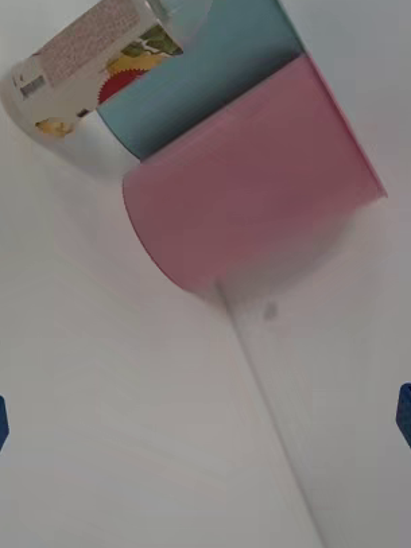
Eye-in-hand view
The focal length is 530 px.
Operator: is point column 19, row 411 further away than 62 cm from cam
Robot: No.
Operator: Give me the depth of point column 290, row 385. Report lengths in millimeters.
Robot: Maybe 595 mm.
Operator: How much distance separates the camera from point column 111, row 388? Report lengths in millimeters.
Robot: Close to 367 mm.
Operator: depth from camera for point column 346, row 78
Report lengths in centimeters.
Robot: Point column 346, row 78 sits about 60.9 cm away.
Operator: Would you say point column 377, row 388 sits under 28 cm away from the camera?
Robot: No.
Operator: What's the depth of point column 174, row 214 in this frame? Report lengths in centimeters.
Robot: 50.2 cm, roughly.
